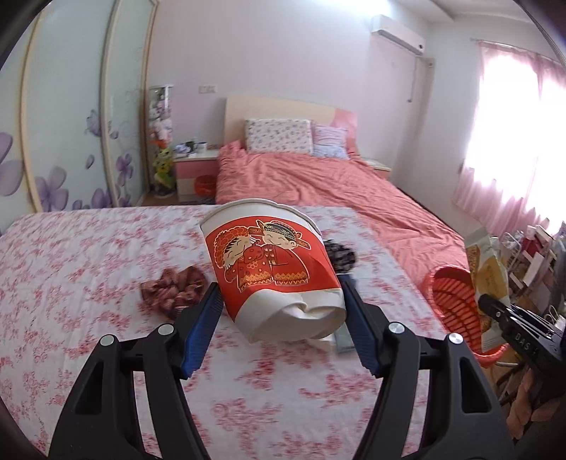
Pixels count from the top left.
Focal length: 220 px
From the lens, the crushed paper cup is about 3.7 in away.
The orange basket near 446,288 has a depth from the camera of 17.2 in.
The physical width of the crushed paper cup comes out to 2.2 in.
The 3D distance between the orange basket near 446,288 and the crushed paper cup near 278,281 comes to 22.4 in.
